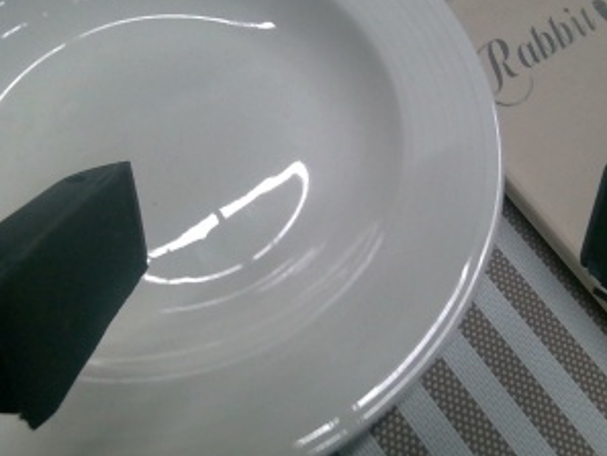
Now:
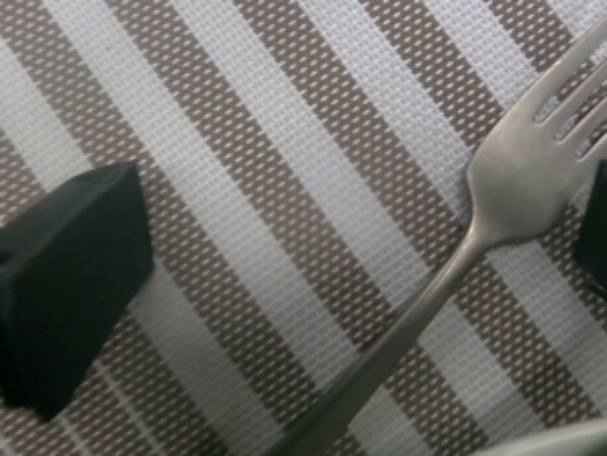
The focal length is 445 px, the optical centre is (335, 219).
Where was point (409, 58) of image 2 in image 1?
out of view
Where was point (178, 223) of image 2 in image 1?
out of view
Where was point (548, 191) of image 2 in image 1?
out of view
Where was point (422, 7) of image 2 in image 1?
out of view
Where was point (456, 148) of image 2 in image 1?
out of view
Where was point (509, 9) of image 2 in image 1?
out of view
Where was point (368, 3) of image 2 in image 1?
out of view
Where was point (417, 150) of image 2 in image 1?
out of view
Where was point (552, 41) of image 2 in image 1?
out of view
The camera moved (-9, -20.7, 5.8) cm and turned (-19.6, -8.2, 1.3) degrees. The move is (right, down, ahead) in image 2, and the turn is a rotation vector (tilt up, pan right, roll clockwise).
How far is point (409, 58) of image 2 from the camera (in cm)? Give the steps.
Match in image 1: out of view, so can't triangulate
Estimated depth ≈ 9.7 cm
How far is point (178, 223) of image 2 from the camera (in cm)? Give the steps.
Match in image 1: out of view, so can't triangulate
Estimated depth ≈ 9.4 cm
